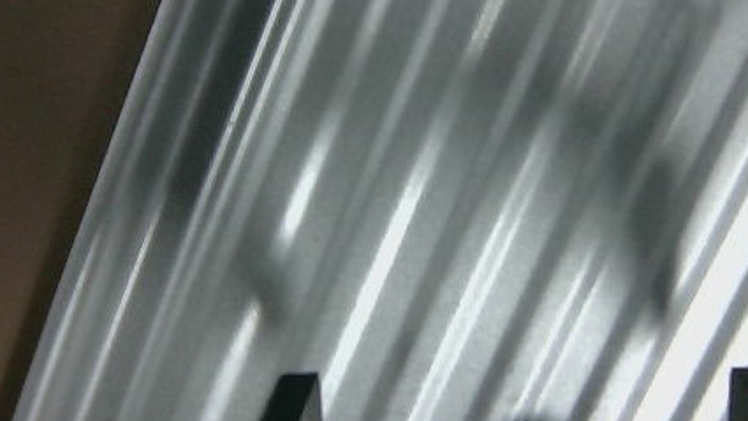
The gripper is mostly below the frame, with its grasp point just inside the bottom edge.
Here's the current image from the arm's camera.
Q: Before grasping the ribbed metal tray seen at 608,106, what lateral and vertical alignment move is needed?
(a) 17 mm right, 57 mm up
(b) 17 mm right, 57 mm down
A: (a) 17 mm right, 57 mm up
Q: what depth is the ribbed metal tray seen at 608,106 at
(a) 359 mm
(b) 163 mm
A: (b) 163 mm
